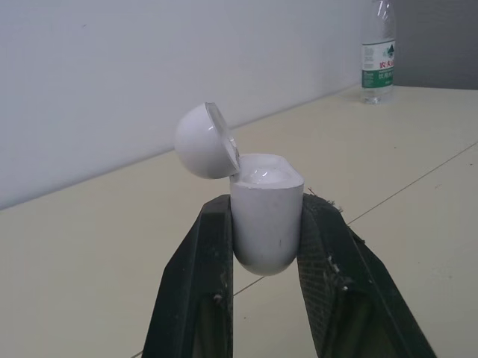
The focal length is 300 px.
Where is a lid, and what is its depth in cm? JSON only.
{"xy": [205, 145], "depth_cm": 7.5}
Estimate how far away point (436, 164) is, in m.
0.38
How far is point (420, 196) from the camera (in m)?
0.32
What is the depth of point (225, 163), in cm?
7.9
